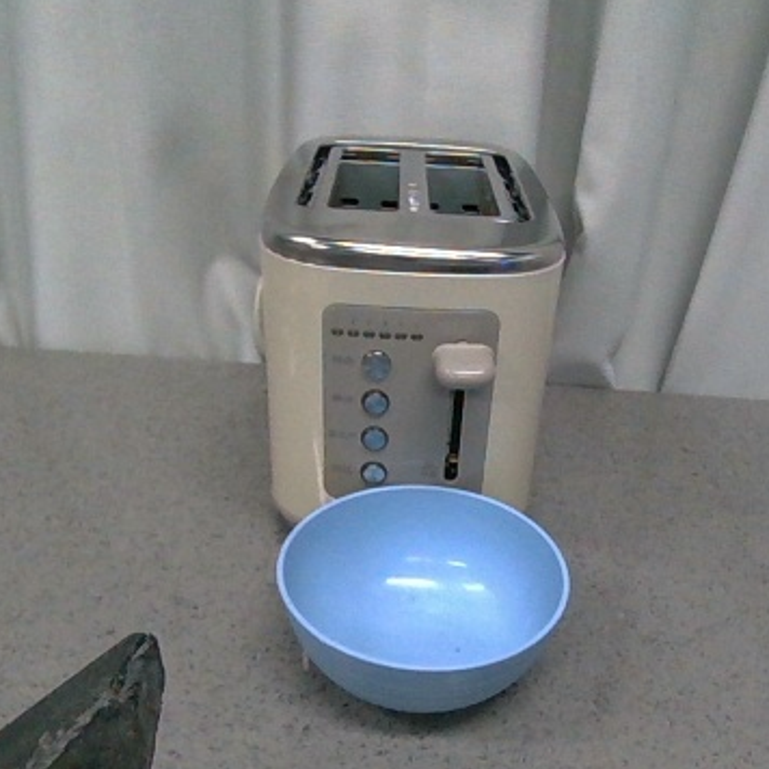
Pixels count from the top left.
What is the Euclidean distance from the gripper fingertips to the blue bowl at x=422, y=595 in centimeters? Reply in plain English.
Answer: The fingertips are 36.2cm from the blue bowl at x=422, y=595.
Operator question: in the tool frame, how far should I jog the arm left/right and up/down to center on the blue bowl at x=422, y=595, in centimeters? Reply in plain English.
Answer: In the gripper frame, pointing the fingers straight at the blue bowl at x=422, y=595 calls for a shift of 1.4cm to the left and 20.4cm down.
